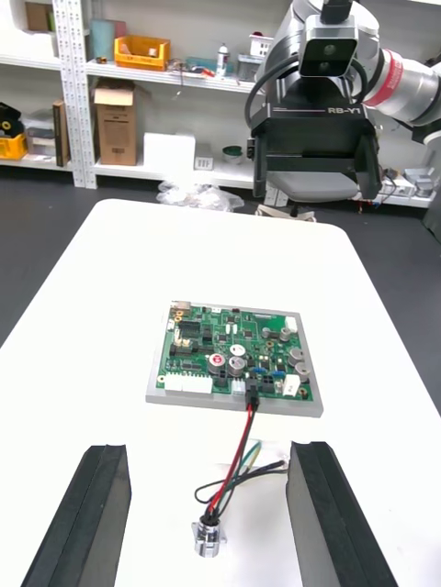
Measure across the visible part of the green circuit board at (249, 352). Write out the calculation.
True size ≈ 17.2 cm
Edges: (162, 344), (304, 358)
Size in the image = √((304 − 162)² + (358 − 344)²) = 143 px
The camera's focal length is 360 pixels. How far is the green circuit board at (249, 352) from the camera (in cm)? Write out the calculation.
Distance = focal length × true size ÷ size in the image = 360 × 17.2 ÷ 143 = 43.3 cm
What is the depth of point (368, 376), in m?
0.636
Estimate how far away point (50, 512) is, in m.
0.408
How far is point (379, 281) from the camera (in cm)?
215.5
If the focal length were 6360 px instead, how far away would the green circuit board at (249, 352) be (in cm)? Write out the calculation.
Distance = focal length × true size ÷ size in the image = 6360 × 17.2 ÷ 143 = 765.0 cm
